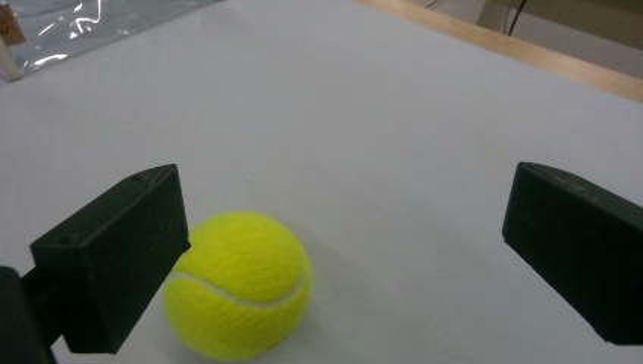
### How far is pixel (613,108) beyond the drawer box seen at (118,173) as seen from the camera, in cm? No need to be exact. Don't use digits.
no drawer box in view

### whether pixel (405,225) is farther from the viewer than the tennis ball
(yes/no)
yes

